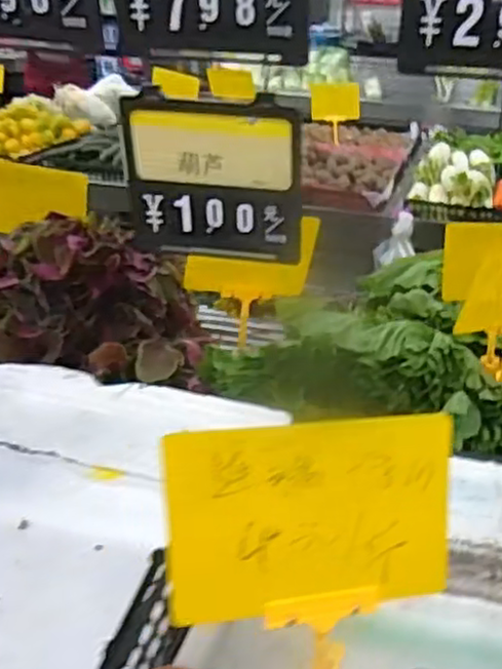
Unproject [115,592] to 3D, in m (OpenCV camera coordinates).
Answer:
(-0.139, 0.271, 0.738)

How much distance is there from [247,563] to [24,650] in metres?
0.330

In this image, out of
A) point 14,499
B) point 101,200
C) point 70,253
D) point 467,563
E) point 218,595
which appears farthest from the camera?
point 101,200

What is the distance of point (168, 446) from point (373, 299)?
3.606 feet

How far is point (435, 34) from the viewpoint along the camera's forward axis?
2.588 ft

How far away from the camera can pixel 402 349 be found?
98.4cm

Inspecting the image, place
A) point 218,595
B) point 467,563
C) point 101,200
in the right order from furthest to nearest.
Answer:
1. point 101,200
2. point 467,563
3. point 218,595

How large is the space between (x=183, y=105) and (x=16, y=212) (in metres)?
0.803

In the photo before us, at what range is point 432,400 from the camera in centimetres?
97.2

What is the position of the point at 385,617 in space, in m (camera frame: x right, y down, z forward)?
(0.143, 0.302, 0.719)

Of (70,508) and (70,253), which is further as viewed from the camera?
(70,253)

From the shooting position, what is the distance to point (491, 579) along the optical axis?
0.749 meters

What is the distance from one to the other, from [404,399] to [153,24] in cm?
55.4

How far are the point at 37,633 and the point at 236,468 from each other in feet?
1.183

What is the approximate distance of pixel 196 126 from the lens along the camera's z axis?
91.1cm

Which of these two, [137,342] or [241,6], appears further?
[137,342]

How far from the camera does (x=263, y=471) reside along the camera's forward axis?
0.495m

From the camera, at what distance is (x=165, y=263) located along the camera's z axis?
121.1 cm

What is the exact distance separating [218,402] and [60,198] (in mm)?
856

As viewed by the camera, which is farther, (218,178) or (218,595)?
(218,178)

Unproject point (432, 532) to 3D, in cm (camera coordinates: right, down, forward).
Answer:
(13.5, 14.7, 50.5)

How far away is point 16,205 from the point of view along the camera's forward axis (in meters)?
1.603

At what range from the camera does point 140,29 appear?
2.900 feet
